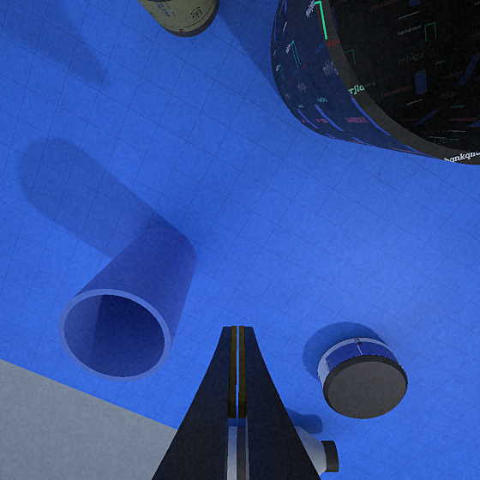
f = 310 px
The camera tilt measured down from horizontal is 69°.
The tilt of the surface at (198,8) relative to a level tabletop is 90°.
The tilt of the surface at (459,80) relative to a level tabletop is 90°.
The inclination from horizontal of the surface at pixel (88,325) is 89°.
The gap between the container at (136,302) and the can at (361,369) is 0.165 m.
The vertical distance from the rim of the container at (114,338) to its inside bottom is 0.115 m.
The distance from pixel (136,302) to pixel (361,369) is 0.234 m.
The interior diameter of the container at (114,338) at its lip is 0.062 m.
